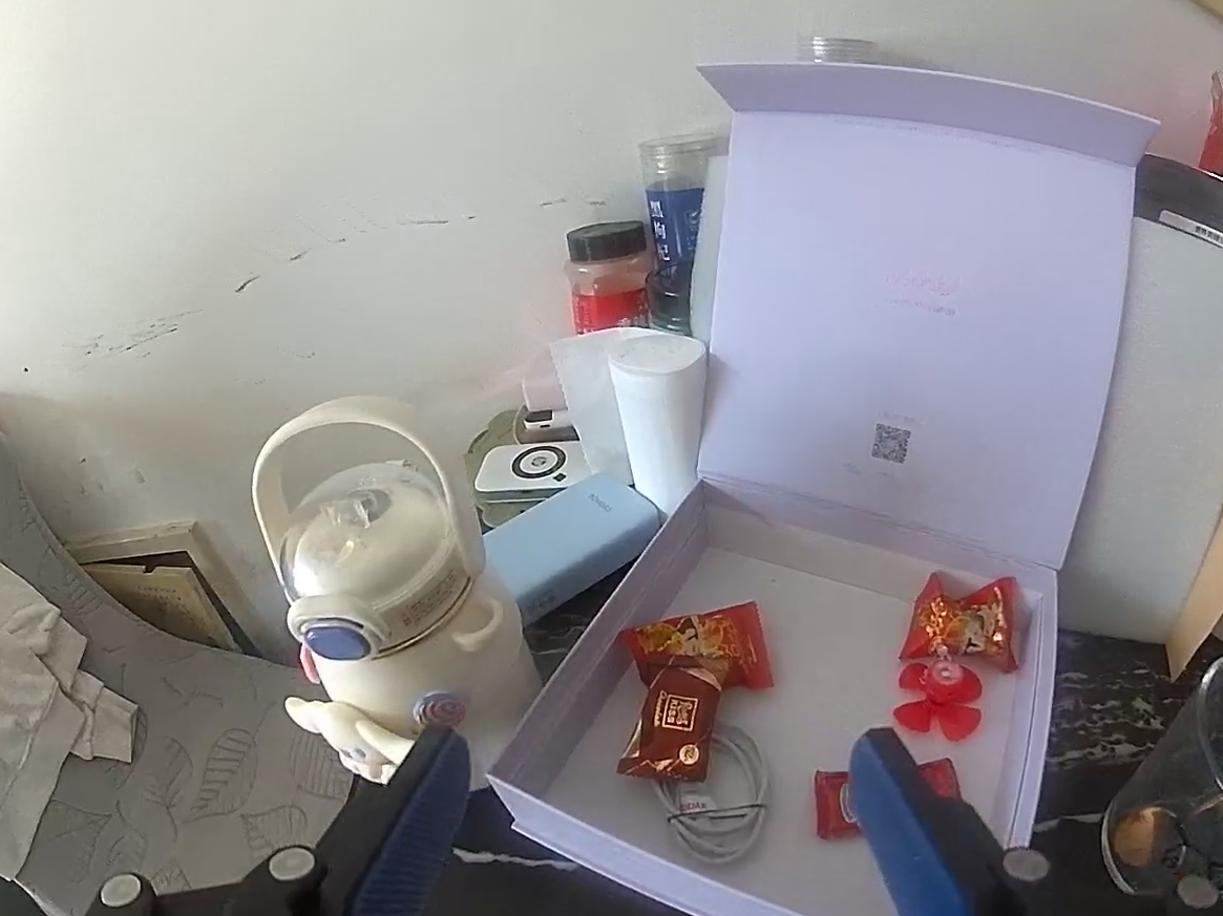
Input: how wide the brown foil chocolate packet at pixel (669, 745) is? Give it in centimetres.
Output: 3.5 cm.
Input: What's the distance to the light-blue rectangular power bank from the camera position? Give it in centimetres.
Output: 41.0 cm.
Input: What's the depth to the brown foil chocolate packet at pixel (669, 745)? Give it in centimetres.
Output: 29.5 cm.
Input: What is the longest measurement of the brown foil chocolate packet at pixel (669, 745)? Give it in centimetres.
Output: 5.9 cm.
